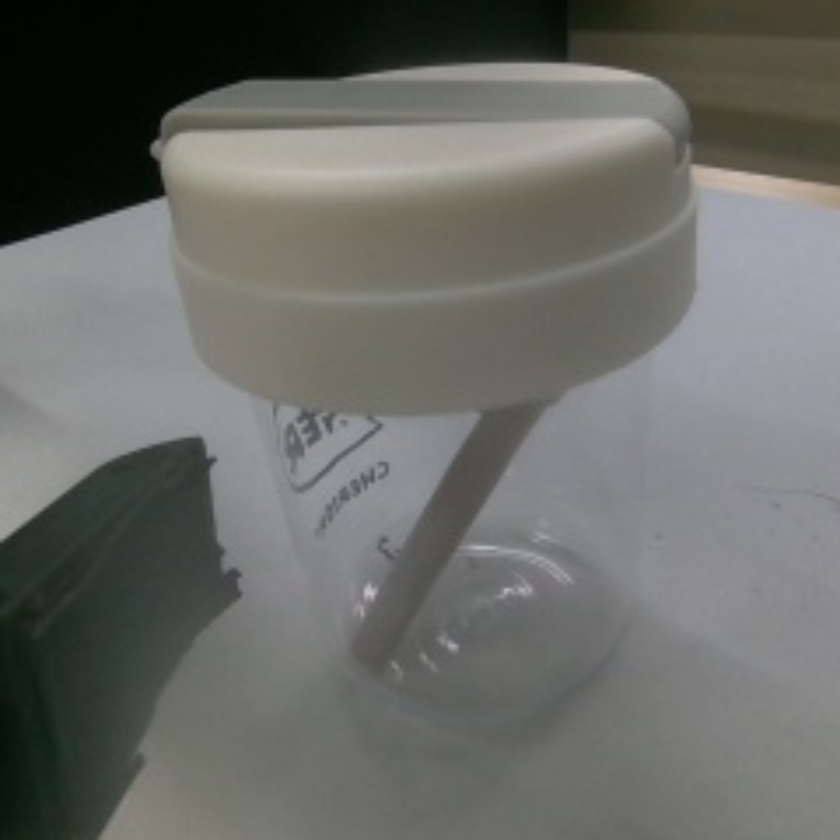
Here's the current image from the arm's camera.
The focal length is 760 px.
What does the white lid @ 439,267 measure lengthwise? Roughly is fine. 71 mm
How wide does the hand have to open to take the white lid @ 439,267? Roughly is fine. 37 mm
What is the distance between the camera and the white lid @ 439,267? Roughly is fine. 89 mm
